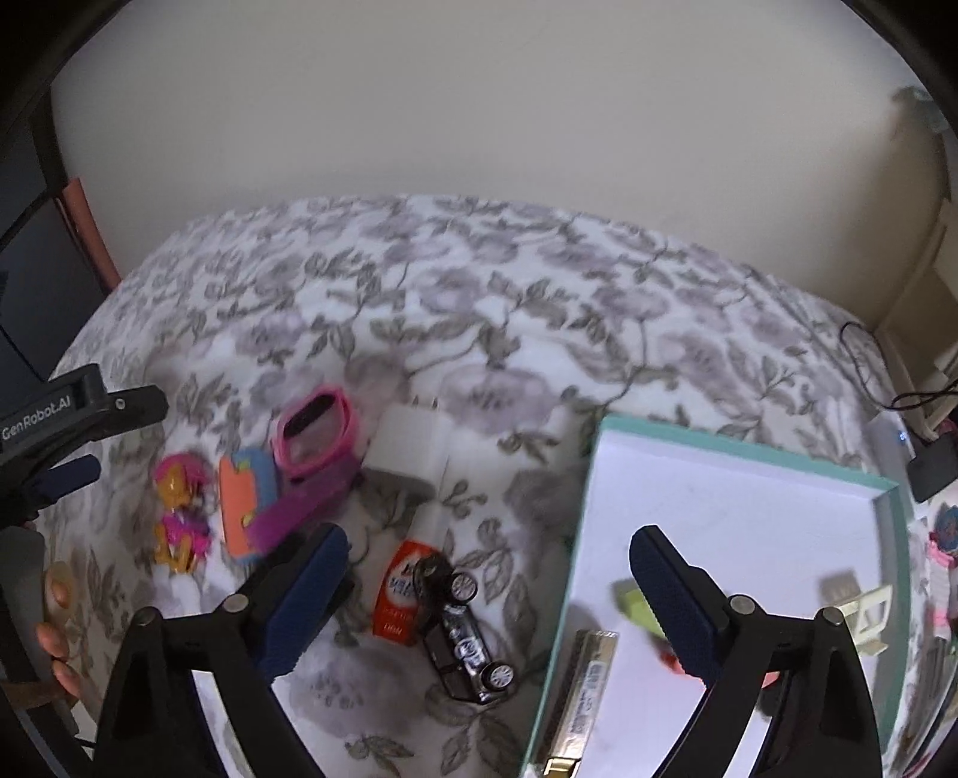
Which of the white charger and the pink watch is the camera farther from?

The pink watch

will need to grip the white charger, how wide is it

~4.2 cm

